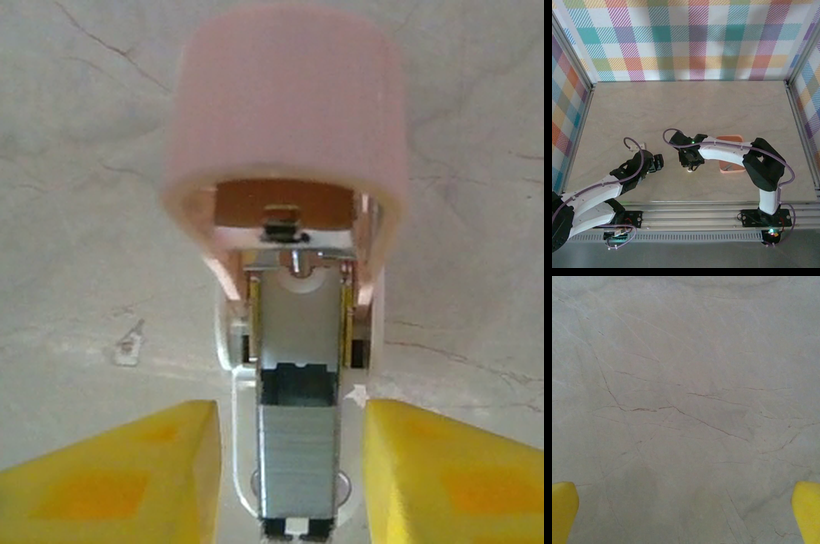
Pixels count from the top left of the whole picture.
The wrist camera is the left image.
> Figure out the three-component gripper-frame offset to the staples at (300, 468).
Right 0.002 metres, down 0.018 metres, forward 0.009 metres.
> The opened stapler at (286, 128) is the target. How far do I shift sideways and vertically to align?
Left 0.001 metres, up 0.057 metres.
